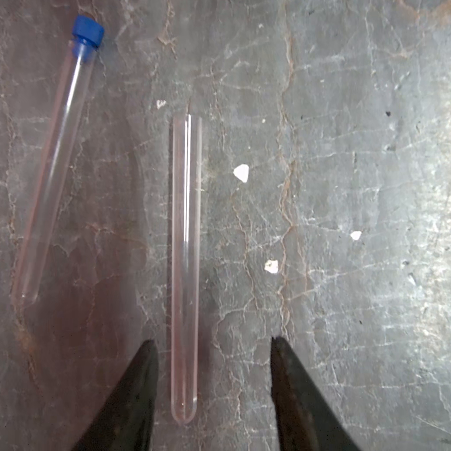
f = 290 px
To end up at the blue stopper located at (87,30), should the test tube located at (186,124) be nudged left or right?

left

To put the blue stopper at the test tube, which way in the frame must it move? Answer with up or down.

down

